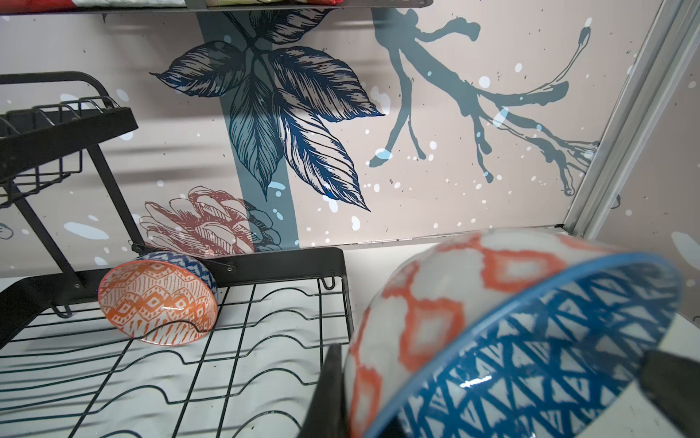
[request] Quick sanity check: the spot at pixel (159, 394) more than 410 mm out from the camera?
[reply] no
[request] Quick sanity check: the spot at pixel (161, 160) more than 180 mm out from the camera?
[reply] yes
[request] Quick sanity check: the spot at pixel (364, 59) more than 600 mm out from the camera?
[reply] no
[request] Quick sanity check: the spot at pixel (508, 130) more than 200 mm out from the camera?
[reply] yes
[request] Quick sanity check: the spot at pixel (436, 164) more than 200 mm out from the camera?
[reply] yes
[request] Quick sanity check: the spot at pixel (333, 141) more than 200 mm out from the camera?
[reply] yes
